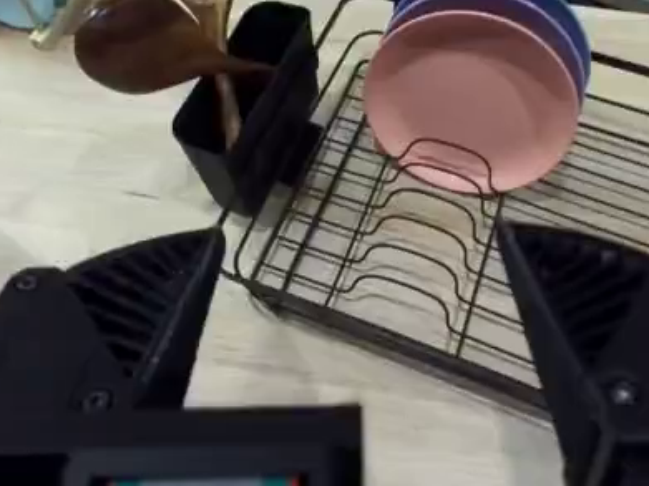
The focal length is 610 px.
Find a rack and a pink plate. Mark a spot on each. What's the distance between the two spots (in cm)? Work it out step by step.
Rack: at (369, 256), depth ≈ 52.1 cm
Pink plate: at (468, 87), depth ≈ 49.8 cm
Offset in the image plane ≈ 16.3 cm
Depth offset = 52.1 − 49.8 = 2.3 cm
Straight-line distance = √(offset in the image plane² + depth offset²) = √(16.3² + 2.3²) = 16.5 cm
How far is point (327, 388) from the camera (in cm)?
46.7
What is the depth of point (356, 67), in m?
0.61
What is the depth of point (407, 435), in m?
0.45
